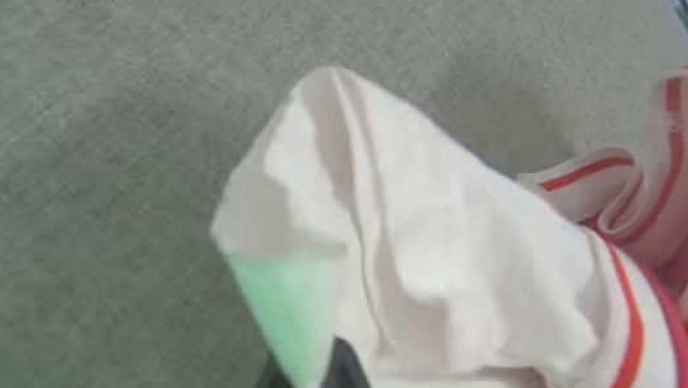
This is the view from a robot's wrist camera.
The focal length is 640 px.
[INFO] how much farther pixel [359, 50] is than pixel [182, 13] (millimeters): 42
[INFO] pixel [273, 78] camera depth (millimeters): 188
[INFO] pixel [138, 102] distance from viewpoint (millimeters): 156
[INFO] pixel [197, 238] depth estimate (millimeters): 151
